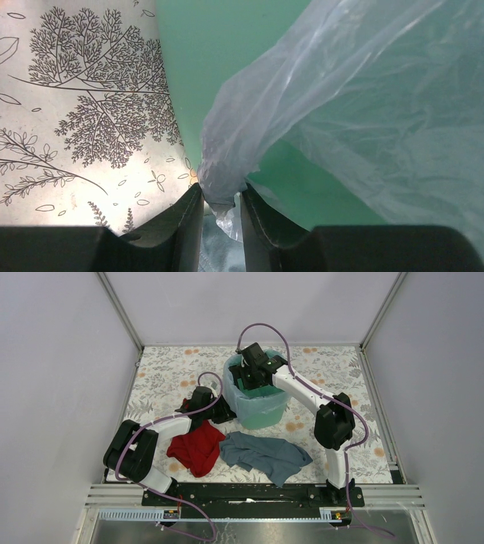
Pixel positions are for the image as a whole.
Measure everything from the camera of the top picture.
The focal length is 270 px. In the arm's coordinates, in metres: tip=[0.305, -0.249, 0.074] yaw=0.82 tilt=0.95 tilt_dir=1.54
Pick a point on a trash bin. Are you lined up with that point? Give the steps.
Trash bin: pixel (211, 50)
Going straight down, the gripper lands at: (160, 159)
Gap right in the picture: about -0.003 m
Gap up in the picture: about 0.070 m
Picture right, in the arm's axes = (cos(yaw), sin(yaw)) = (cos(0.82), sin(0.82)) = (0.682, 0.731)
Picture up, in the arm's axes = (-sin(yaw), cos(yaw)) = (-0.731, 0.682)
Move = gap right * picture right + gap up * picture up = -0.003 * (0.682, 0.731) + 0.070 * (-0.731, 0.682) = (-0.053, 0.046) m
Goal = tip + move = (0.305, -0.249) + (-0.053, 0.046) = (0.252, -0.203) m
Distance to move = sqrt((-0.053)^2 + 0.046^2) = 0.070 m
Lined up (within 0.02 m)? 0.070 >= 0.02, so no
